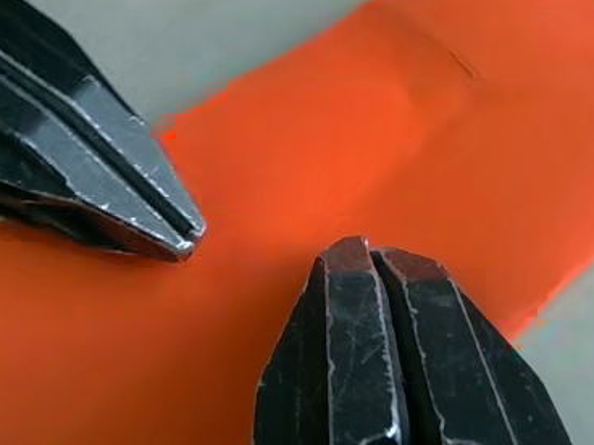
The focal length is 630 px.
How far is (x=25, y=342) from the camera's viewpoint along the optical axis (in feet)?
0.34

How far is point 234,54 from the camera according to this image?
0.482ft

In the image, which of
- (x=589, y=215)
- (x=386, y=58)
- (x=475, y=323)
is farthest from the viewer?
(x=386, y=58)

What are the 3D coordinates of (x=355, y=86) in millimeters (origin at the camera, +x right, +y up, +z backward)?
(12, 27, -125)

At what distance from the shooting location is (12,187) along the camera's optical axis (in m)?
0.10

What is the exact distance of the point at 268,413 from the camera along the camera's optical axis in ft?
0.22

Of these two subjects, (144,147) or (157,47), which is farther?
(157,47)

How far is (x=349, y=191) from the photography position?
11.4 centimetres

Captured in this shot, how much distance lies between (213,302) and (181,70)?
6.5cm

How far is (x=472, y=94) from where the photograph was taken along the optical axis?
4.66 inches

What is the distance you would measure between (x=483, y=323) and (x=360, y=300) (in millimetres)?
14

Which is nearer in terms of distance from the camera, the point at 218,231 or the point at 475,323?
the point at 475,323

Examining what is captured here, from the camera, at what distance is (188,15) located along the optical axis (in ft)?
0.52

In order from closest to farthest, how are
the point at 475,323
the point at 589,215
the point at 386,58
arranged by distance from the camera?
1. the point at 475,323
2. the point at 589,215
3. the point at 386,58

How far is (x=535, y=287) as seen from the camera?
0.10 m

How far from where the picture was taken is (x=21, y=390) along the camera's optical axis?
0.10 m

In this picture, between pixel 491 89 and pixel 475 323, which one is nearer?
pixel 475 323

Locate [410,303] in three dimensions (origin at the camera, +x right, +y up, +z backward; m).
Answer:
(0.013, -0.009, -0.073)

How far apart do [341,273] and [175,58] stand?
0.09m

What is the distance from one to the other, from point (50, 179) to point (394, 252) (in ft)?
0.17

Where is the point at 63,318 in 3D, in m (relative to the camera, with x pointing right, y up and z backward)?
(-0.038, -0.016, -0.107)

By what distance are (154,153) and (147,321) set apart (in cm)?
2.8
